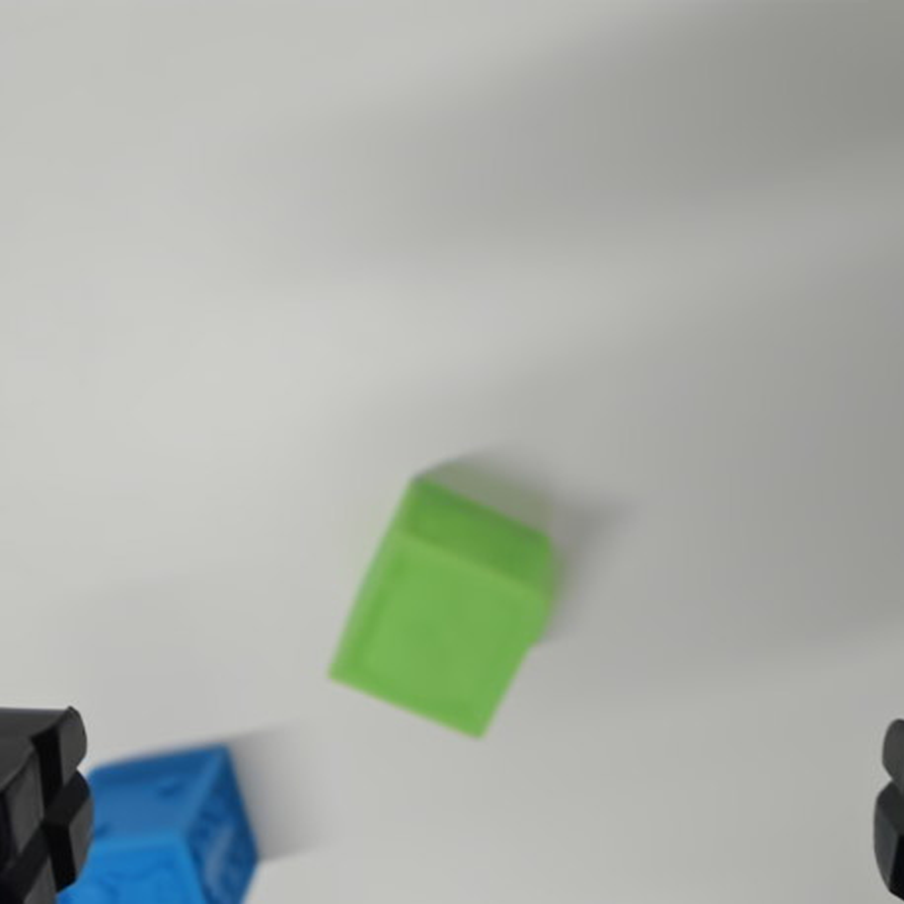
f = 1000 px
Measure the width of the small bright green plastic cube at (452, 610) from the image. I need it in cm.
5.5 cm
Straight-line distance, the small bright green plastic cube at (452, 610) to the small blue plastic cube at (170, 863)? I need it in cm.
13.3 cm
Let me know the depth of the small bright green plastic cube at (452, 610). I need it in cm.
30.6 cm
